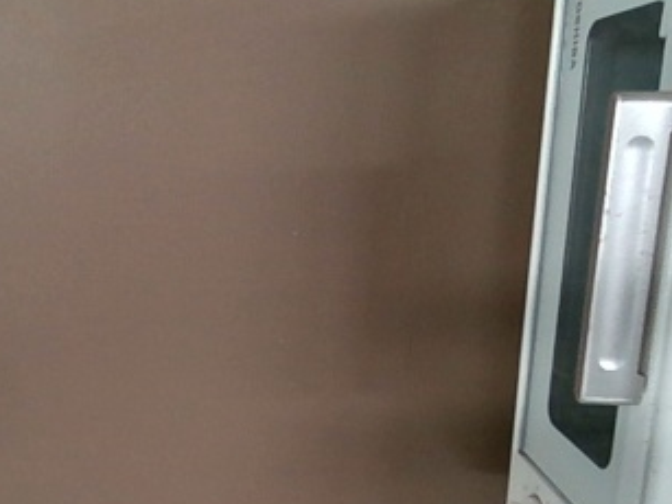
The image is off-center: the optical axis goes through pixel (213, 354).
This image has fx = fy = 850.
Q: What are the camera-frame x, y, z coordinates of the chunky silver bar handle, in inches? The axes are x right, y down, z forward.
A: (6.8, -1.8, 13.9)
